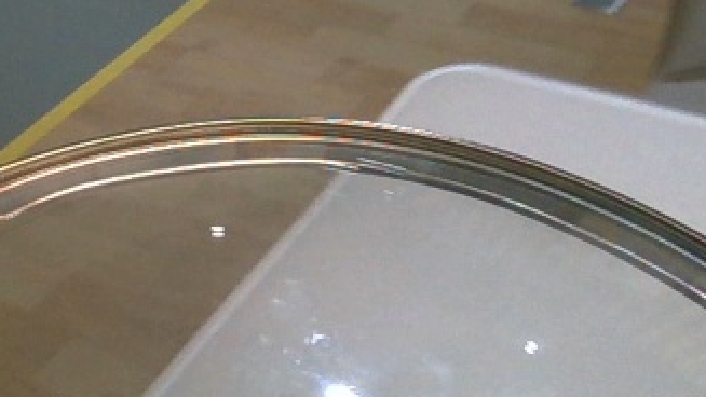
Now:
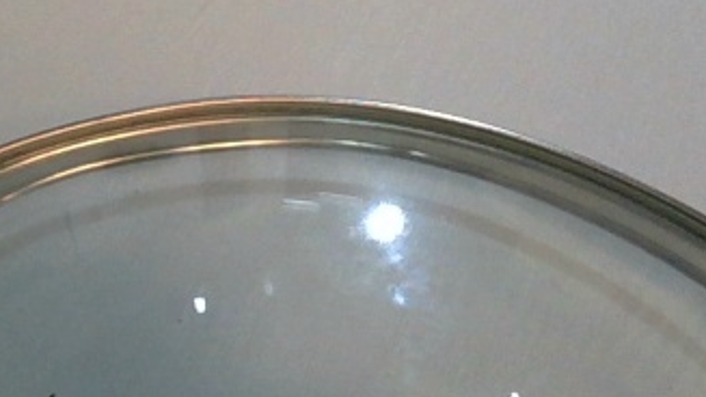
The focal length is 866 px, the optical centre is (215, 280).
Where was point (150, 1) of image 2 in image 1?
out of view
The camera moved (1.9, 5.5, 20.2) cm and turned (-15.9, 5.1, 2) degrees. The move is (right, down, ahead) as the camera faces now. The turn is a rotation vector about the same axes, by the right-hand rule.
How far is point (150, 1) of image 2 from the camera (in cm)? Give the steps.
Match in image 1: out of view, so can't triangulate
Depth by eye ≈ 23.0 cm
